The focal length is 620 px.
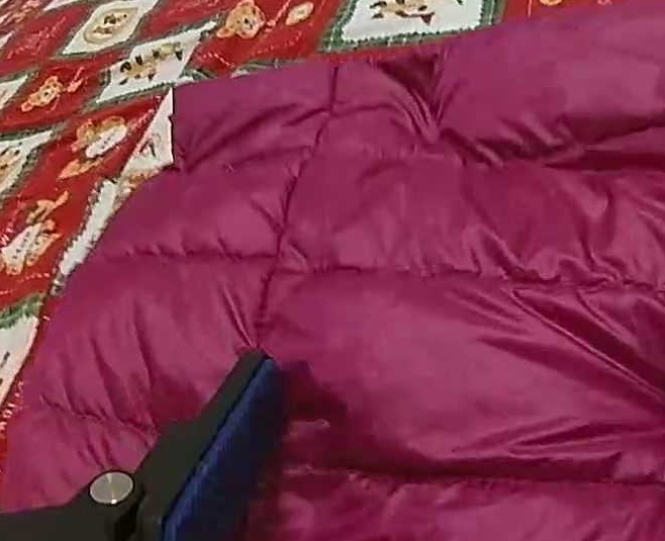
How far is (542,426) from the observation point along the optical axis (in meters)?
0.100

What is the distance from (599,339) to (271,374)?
2.35 inches

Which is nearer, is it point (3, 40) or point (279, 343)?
point (279, 343)

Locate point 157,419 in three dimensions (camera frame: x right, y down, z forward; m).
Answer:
(-0.039, 0.033, 0.131)

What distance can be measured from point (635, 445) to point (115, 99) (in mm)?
340

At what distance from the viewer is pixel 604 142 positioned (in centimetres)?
12.8

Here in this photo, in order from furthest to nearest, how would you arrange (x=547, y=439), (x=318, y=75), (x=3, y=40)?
(x=3, y=40) > (x=318, y=75) > (x=547, y=439)

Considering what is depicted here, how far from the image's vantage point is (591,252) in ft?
0.371

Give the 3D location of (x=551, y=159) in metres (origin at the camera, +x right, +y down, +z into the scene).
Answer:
(0.049, -0.025, 0.133)

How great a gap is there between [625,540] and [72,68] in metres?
0.451

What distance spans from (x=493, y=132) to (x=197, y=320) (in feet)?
0.267

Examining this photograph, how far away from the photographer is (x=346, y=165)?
0.154 meters

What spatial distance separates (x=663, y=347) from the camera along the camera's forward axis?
101mm

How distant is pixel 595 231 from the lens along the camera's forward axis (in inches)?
4.50

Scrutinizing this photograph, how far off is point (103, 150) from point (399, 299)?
0.799ft

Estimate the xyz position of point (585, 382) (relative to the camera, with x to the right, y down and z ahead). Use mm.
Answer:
(44, 21, 102)

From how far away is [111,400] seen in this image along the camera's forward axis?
5.35 inches

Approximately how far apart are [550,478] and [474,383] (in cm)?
2.2

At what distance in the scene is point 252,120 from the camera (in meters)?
0.181

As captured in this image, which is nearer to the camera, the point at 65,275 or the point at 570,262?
the point at 570,262

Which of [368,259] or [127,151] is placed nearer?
[368,259]

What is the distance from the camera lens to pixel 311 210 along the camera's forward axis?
14.8 centimetres

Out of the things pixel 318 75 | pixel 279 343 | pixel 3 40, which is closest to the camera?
pixel 279 343
